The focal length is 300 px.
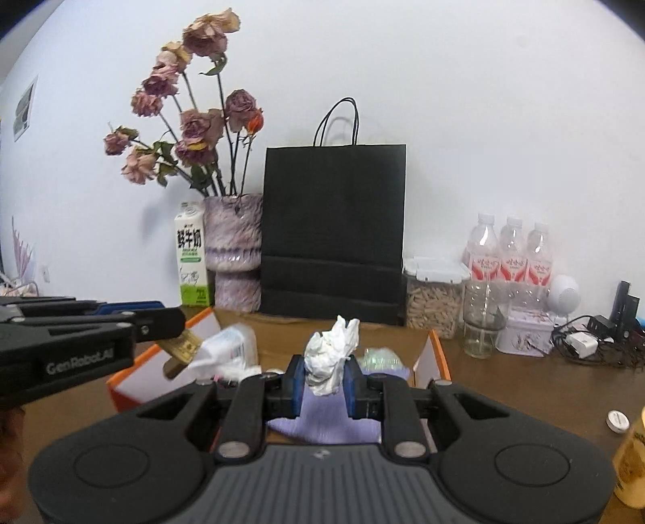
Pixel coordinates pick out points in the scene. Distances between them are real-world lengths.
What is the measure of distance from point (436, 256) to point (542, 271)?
0.222 m

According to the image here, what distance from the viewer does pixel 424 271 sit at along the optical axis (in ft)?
1.530

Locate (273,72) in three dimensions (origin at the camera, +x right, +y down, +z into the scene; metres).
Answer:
(-0.112, -0.487, 0.531)

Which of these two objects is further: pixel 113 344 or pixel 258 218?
pixel 258 218

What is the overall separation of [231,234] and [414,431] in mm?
529

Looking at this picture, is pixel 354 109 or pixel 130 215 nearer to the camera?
pixel 354 109

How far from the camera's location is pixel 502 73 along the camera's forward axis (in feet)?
1.324

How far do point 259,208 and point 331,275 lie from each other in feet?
0.643

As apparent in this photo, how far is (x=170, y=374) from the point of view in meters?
0.325

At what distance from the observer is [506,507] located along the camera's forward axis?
0.034 meters

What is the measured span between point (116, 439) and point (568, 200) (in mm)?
714

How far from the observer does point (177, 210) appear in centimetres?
69.8

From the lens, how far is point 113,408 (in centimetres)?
29.4

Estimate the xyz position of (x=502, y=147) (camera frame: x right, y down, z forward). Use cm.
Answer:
(35.0, -28.1, 46.1)

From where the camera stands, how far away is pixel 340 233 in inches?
19.45

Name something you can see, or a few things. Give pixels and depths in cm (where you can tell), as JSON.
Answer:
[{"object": "gold-tan block", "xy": [182, 351]}, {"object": "purple cloth", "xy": [323, 423], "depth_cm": 23.0}, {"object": "black paper bag", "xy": [335, 234], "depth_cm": 49.8}, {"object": "milk carton", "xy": [192, 258], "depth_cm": 60.8}, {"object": "yellow can", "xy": [633, 456]}, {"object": "glass jar", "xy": [482, 323]}]

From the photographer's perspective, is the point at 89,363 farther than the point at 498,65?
No

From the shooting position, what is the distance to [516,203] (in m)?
0.485
